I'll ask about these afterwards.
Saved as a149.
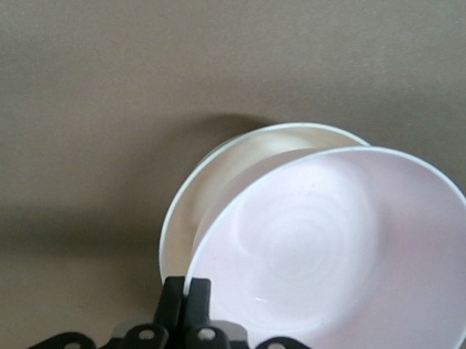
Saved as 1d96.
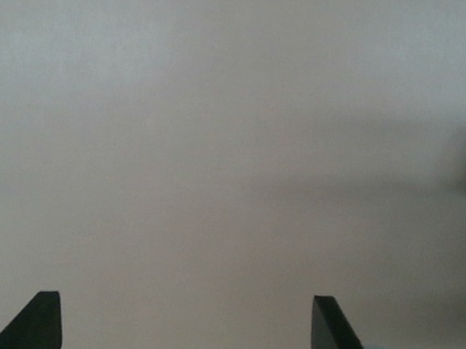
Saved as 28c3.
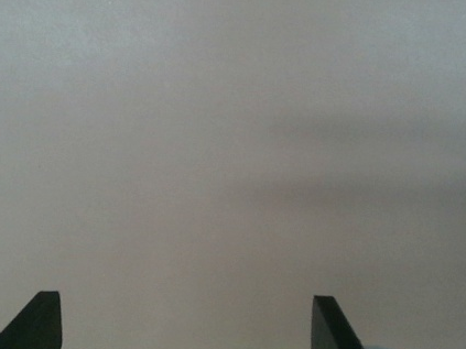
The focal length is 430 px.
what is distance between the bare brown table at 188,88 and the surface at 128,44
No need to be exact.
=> Around 104 millimeters.
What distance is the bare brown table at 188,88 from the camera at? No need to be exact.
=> It's roughly 603 millimeters from the lens.
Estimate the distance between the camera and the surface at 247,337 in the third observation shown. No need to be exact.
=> It's roughly 697 millimeters from the lens.
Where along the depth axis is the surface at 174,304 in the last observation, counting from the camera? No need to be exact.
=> Looks like 677 millimeters.
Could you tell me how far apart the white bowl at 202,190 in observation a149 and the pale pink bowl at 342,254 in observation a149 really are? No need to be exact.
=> Looks like 75 millimeters.
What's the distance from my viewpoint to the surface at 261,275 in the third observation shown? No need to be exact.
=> 674 millimeters.
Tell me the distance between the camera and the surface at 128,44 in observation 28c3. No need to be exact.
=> 584 millimeters or so.
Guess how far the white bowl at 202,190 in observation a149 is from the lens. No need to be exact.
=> Estimated at 218 millimeters.
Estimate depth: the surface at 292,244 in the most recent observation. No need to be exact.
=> Maybe 665 millimeters.
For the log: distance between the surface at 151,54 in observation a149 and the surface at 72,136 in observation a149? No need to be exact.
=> Close to 56 millimeters.
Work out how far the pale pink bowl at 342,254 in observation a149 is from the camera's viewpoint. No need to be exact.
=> Roughly 206 millimeters.
